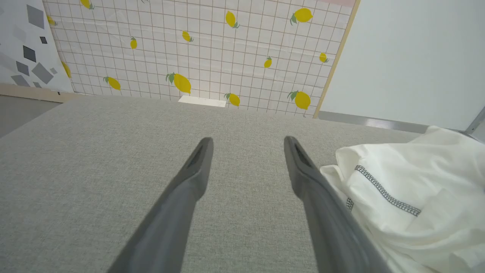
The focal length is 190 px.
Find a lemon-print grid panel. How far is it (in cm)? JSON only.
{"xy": [197, 49], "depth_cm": 81.5}
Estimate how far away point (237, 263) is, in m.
0.160
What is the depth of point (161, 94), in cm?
94.0
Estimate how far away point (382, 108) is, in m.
1.126
